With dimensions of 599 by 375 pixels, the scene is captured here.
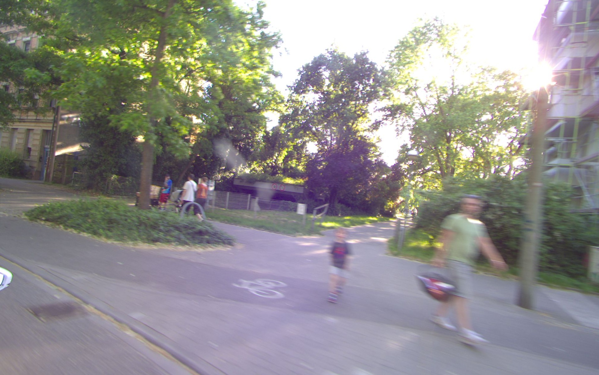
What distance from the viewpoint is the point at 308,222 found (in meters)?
15.2

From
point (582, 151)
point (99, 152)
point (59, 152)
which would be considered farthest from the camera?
point (59, 152)

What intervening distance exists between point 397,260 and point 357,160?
52.2ft

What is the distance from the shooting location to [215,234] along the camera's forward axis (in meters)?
8.38

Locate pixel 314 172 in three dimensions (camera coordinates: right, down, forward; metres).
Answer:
(1.07, -1.77, 24.77)

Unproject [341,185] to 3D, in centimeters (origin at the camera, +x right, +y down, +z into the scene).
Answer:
(315, -78, 2391)

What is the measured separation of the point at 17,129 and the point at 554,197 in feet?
110

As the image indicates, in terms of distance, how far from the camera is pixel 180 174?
77.5 ft

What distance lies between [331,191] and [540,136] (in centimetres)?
2149

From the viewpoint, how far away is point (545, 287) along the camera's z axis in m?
7.97

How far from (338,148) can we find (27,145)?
2496 centimetres

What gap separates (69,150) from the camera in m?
21.8

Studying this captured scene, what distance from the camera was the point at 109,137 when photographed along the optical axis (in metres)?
18.1

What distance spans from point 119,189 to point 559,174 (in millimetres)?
23576

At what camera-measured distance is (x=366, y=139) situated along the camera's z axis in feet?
87.9

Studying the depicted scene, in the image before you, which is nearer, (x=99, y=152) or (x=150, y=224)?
(x=150, y=224)

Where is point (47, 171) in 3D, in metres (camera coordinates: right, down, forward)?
(-17.40, -1.60, 21.15)

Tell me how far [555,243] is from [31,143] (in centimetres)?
3131

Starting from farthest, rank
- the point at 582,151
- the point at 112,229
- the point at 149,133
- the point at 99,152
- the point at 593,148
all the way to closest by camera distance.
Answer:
1. the point at 99,152
2. the point at 582,151
3. the point at 593,148
4. the point at 149,133
5. the point at 112,229

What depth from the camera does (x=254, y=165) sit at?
32494mm

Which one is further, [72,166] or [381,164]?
[381,164]

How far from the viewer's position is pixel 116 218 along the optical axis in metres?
7.89

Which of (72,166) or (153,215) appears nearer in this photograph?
(153,215)
